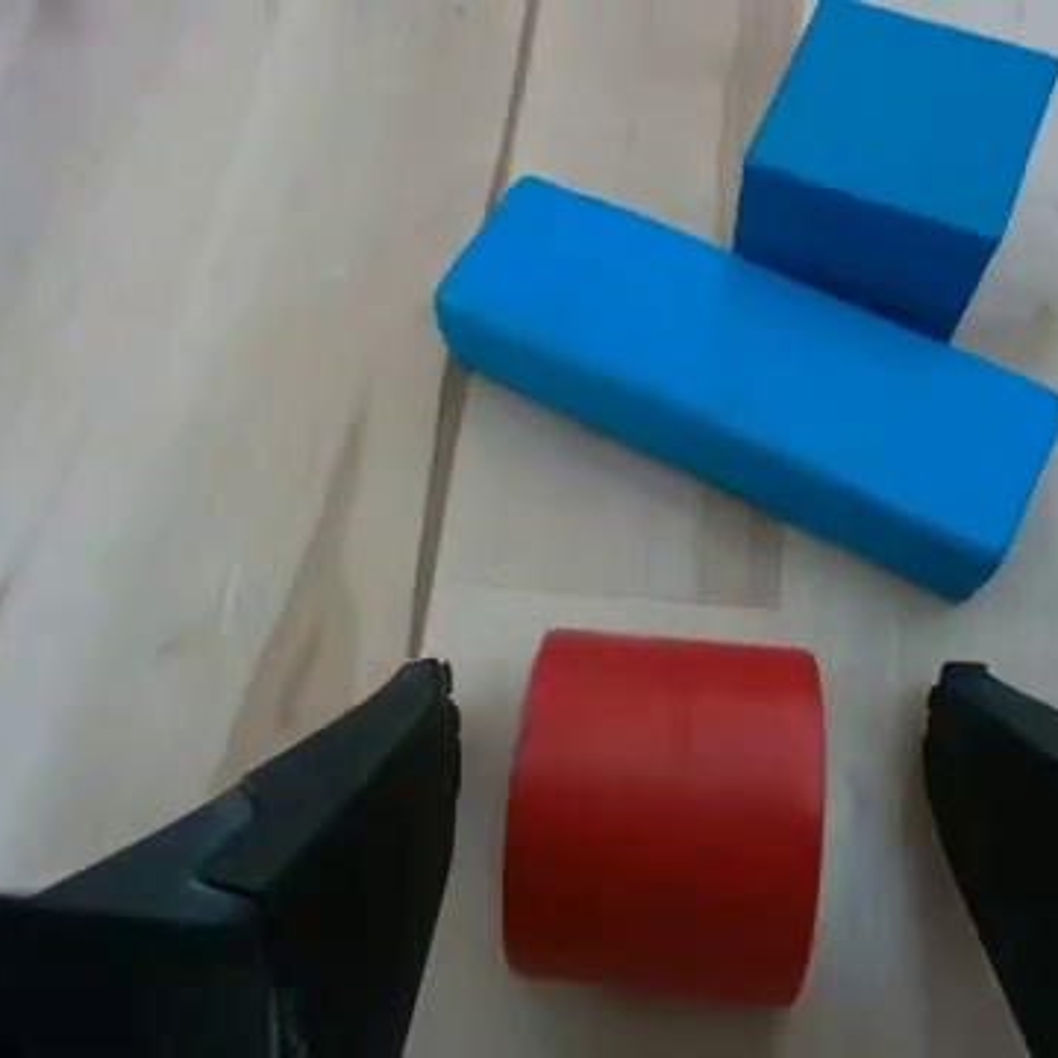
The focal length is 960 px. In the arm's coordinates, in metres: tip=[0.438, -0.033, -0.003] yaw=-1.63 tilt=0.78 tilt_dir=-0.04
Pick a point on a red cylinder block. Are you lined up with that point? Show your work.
Red cylinder block: pixel (662, 809)
Where the gripper would land, going straight down: (698, 703)
Error right in the image ≈ -0.004 m
Error up in the image ≈ -0.014 m
Image right, in the arm's axes = (cos(yaw), sin(yaw)) = (cos(-1.63), sin(-1.63)) = (-0.059, -0.998)
Image up, in the arm's axes = (-sin(yaw), cos(yaw)) = (0.998, -0.059)
Move = error right * image right + error up * image up = -0.004 * (-0.059, -0.998) + (-0.014) * (0.998, -0.059) = (-0.014, 0.005) m
Goal = tip + move = (0.438, -0.033) + (-0.014, 0.005) = (0.424, -0.028) m
Length of the move = sqrt((-0.014)^2 + 0.005^2) = 0.015 m
Lined up (within 0.02 m)? 0.015 < 0.02, so yes
